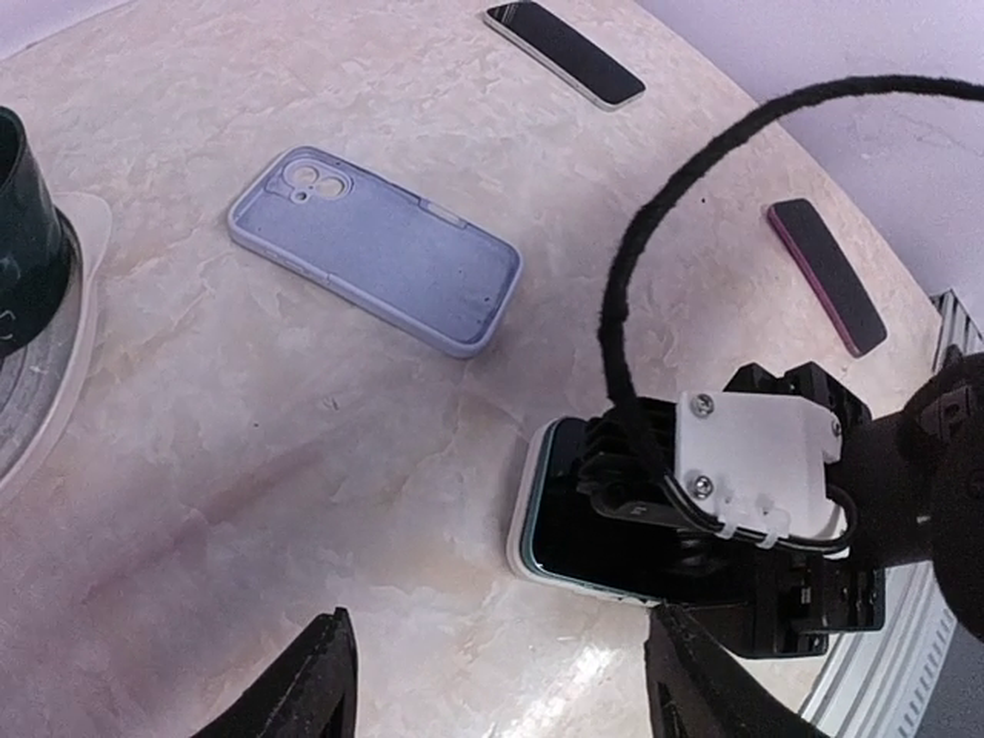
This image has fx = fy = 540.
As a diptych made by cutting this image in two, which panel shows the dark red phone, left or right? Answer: Right
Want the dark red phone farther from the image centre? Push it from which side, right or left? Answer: Left
